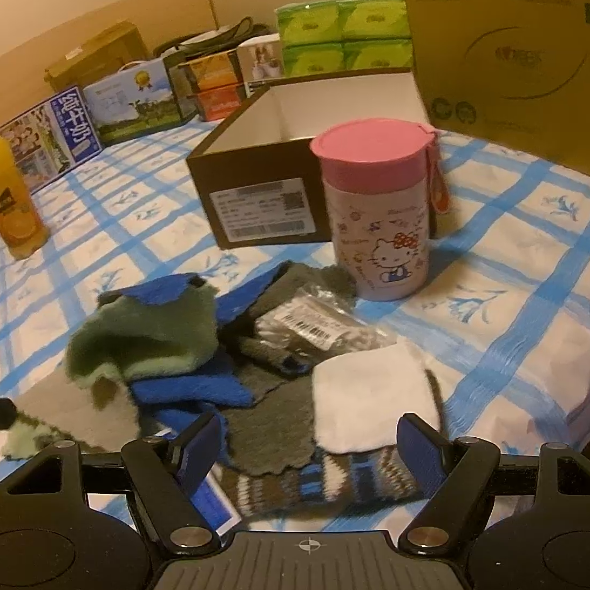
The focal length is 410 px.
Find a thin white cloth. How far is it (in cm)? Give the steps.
Position in the image: (362, 392)
Edge pixels: (314, 411), (430, 387)
Size in pixels = √((430 - 314)² + (411 - 387)²) = 118 px
True size ≈ 7.4 cm
Distance = focal length × true size / size in pixels = 410 × 7.4 / 118 = 25.7 cm
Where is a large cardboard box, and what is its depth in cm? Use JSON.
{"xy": [554, 70], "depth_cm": 38.4}
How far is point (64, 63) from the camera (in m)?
1.165
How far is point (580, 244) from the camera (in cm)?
35.0
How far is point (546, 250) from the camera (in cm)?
35.4
